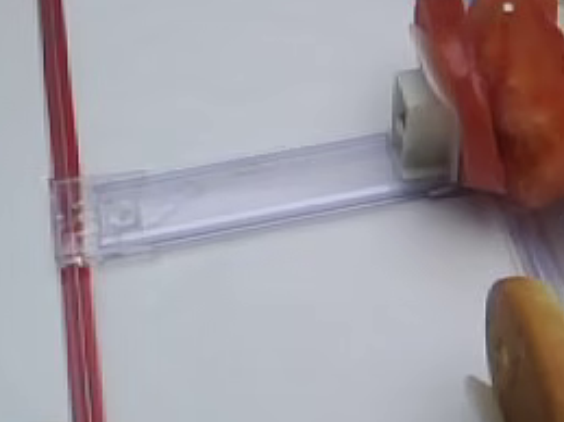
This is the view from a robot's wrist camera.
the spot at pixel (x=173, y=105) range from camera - 0.443 meters
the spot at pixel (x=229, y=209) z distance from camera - 0.410 meters
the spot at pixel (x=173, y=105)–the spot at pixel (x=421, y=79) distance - 0.112 meters
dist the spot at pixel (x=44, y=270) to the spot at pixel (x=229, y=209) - 0.072 meters
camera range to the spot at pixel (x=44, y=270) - 0.399 meters
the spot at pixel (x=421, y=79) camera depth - 0.384 meters
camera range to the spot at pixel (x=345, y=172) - 0.416 meters
